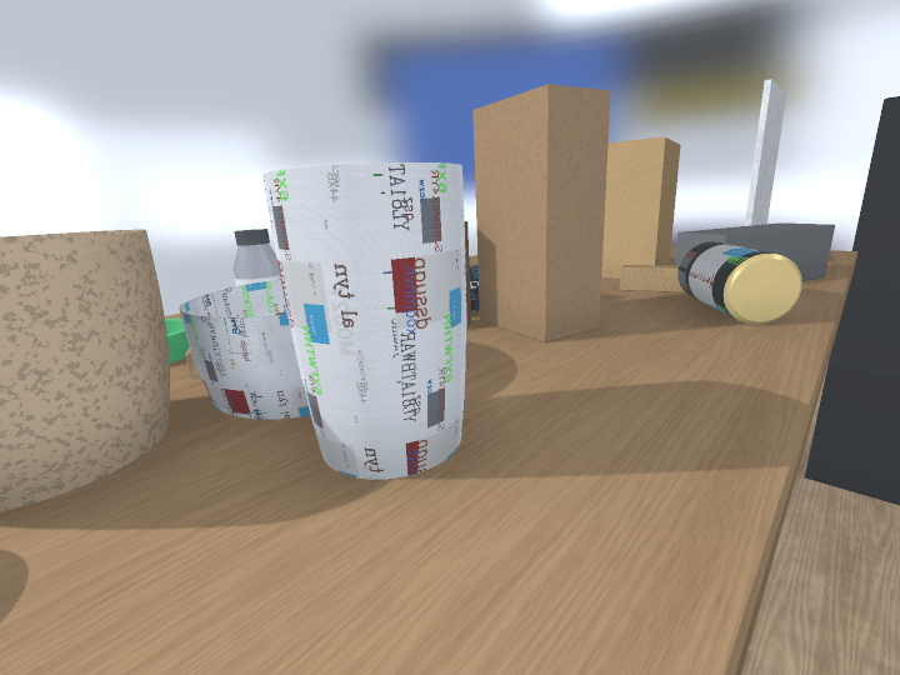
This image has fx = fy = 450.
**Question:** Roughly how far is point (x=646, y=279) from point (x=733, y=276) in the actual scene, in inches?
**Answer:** About 7 inches

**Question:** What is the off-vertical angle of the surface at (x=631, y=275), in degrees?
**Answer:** About 1 deg

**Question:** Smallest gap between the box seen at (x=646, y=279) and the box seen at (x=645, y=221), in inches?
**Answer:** About 2 inches

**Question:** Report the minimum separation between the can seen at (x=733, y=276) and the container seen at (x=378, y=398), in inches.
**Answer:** About 12 inches

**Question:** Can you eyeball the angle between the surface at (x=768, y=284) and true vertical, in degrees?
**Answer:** About 0 deg

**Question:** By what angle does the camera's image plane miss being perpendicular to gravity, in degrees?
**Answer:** About 73 deg

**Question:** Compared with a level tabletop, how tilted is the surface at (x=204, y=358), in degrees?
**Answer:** About 85 deg

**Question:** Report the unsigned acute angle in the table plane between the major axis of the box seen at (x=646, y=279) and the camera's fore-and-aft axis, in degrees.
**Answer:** About 63 deg

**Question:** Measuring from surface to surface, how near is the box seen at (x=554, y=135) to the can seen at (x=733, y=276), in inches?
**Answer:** About 4 inches

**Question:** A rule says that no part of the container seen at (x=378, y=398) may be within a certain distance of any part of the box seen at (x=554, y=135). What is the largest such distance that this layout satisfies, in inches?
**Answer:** About 6 inches

